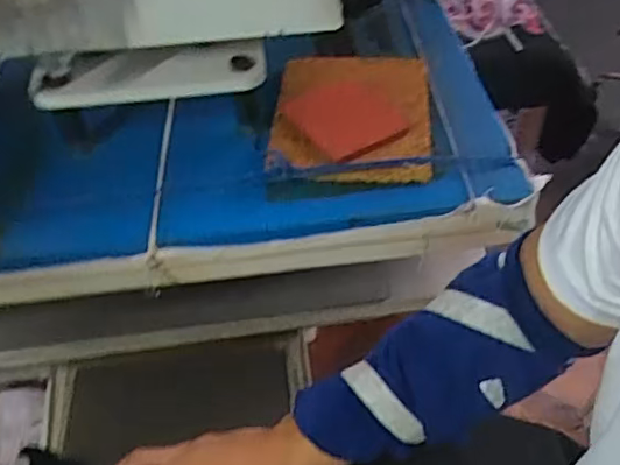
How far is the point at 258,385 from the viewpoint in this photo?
0.910 metres

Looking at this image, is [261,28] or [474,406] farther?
[261,28]

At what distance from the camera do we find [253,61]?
1.856 feet

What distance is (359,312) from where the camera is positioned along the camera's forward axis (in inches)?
25.48

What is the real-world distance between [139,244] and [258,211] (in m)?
0.097

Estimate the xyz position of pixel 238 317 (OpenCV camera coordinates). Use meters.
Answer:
(-0.069, 0.083, 0.633)

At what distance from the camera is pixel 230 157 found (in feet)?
1.830

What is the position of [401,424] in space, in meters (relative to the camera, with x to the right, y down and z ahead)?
(0.063, 0.133, 0.439)

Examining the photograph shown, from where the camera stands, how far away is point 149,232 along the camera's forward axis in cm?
52.1

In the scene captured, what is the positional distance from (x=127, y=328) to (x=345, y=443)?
0.269 m

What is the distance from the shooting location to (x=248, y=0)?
1.884 feet

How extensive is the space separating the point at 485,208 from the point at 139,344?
350 millimetres

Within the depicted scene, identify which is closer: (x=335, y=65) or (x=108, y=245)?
(x=108, y=245)

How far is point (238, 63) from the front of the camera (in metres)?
0.562

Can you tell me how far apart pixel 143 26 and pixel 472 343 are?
34.5 cm

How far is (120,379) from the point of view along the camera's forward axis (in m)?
0.866

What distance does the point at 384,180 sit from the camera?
0.551 metres

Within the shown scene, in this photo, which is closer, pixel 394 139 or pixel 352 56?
pixel 394 139

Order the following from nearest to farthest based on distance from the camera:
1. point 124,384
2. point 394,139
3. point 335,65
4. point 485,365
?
point 485,365, point 394,139, point 335,65, point 124,384

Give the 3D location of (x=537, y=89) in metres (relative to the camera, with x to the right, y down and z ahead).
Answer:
(0.501, -0.311, 1.445)

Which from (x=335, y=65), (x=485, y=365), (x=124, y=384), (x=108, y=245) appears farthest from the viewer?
(x=124, y=384)

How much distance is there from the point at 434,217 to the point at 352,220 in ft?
0.218

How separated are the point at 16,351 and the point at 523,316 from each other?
1.547 ft
